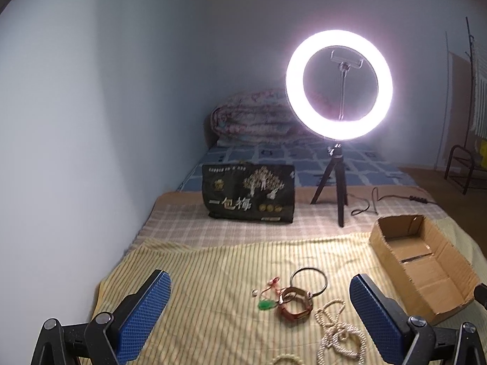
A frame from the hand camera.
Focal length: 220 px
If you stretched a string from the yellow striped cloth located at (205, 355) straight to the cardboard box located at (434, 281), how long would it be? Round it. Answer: 46 cm.
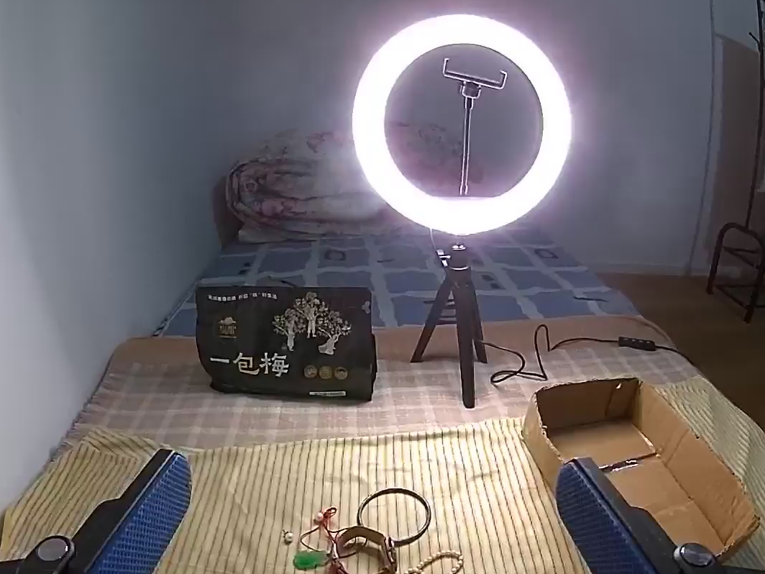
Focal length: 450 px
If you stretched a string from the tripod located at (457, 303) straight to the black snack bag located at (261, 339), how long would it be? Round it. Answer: 26 cm.
